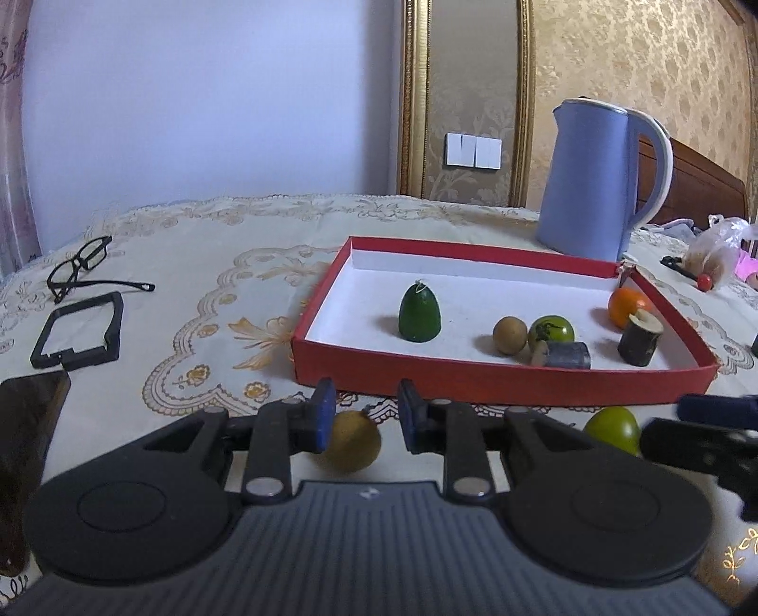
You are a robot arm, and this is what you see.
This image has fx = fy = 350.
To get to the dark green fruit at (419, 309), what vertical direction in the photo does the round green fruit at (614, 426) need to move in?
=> up
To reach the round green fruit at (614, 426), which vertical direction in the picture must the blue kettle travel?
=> down
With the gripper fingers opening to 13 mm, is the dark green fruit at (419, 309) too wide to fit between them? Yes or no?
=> yes
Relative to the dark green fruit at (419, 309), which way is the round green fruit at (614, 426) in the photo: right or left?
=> right
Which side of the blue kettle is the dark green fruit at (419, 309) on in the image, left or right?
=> left
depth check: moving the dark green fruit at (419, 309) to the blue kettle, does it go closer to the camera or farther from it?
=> farther
